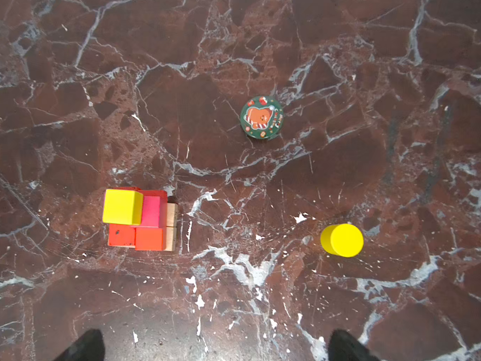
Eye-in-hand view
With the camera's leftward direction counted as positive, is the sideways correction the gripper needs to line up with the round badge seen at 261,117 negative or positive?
negative
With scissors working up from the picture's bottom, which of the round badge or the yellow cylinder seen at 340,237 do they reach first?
the yellow cylinder
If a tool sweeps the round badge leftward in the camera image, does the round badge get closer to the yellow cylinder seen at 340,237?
no
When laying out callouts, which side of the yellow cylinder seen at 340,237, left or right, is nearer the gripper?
left
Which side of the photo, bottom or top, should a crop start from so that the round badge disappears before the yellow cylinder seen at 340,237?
top
